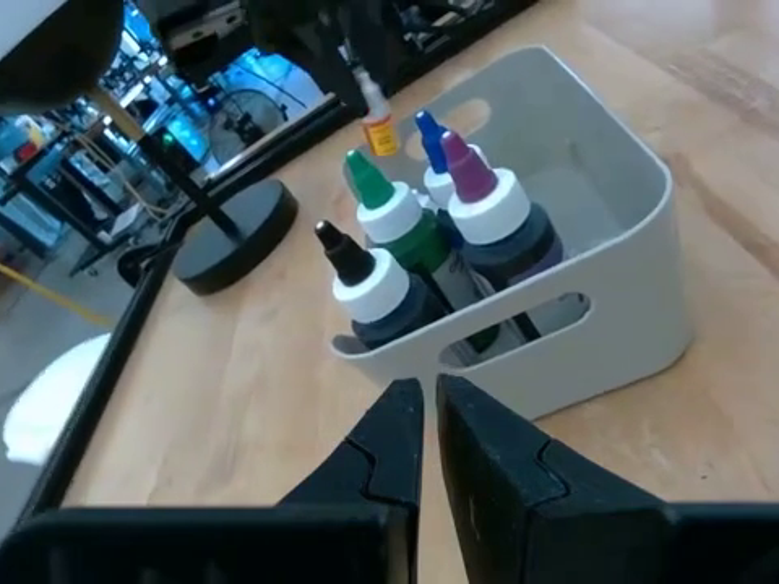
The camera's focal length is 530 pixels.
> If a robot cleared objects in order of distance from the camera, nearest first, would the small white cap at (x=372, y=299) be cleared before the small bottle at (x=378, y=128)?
yes
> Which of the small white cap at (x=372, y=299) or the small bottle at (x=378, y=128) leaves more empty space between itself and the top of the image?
the small white cap
